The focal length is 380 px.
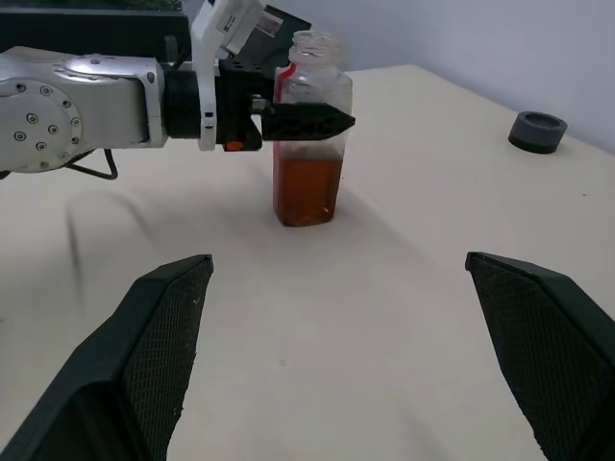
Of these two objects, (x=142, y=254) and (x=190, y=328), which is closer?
(x=190, y=328)

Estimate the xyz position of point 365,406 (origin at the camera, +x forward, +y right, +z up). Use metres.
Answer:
(0.226, 0.038, -0.105)

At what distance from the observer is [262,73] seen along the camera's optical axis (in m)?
0.280

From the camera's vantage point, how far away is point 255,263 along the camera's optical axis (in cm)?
31.5

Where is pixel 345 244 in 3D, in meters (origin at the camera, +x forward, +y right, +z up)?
(0.343, 0.038, -0.011)

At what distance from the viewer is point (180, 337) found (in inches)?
3.09

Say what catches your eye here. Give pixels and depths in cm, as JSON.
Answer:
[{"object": "drink", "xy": [307, 190], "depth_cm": 33.6}, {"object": "bottle", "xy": [309, 143], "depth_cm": 30.5}]

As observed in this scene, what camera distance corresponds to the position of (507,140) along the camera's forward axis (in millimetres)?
552

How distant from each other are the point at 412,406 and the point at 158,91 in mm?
260

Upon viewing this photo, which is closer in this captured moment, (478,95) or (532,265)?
(532,265)

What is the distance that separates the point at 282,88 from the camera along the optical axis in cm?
27.9

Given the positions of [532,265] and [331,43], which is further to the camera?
[331,43]

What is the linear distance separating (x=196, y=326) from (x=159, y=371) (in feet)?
0.072

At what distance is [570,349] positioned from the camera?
0.212 ft

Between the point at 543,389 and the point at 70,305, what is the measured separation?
0.950ft

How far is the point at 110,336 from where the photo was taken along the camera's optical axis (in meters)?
0.063

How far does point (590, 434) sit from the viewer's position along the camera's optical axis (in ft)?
0.201

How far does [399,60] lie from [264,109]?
72.5cm
